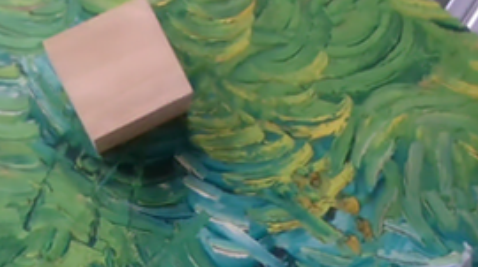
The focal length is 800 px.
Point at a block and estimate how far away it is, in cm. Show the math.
Pixel: (112, 55)
Edges: (71, 98), (170, 48)
Size in the image = sqrt((170 - 71)**2 + (98 - 48)**2) = 111 px
True size ~ 6.0 cm
Distance = focal length * true size / size in the image = 800 * 6.0 / 111 = 43.2 cm
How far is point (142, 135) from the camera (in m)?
0.481
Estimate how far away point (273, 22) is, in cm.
49.3
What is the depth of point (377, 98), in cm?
49.7
